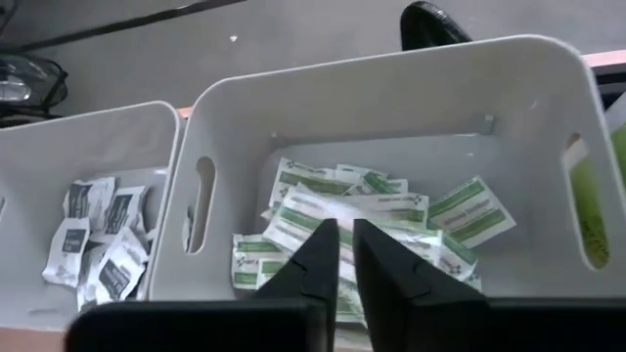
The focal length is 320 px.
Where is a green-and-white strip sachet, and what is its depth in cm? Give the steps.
Location: (468, 213)
Edges: (452, 190), (484, 240)
Size in pixels = sqrt((484 - 452)**2 + (240 - 190)**2) = 59 px
Real size ~ 3.3 cm
Distance = focal length * real size / size in pixels = 320 * 3.3 / 59 = 17.9 cm
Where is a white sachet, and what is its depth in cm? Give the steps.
Location: (62, 272)
Edges: (58, 283), (73, 218)
Size in pixels = sqrt((73 - 58)**2 + (283 - 218)**2) = 67 px
Real size ~ 5.6 cm
Distance = focal length * real size / size in pixels = 320 * 5.6 / 67 = 26.7 cm
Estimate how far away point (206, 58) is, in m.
1.579
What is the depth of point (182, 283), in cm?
16.7
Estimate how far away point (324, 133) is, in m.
0.222
